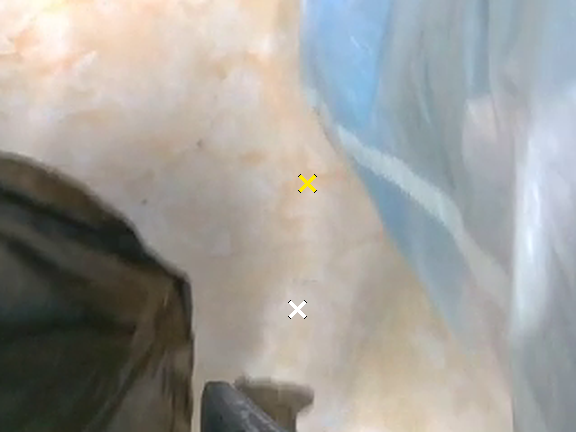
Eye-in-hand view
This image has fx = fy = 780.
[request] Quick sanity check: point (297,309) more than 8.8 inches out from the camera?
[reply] yes
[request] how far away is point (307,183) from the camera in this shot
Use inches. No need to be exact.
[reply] 18
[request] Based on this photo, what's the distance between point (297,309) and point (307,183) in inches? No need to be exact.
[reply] 3
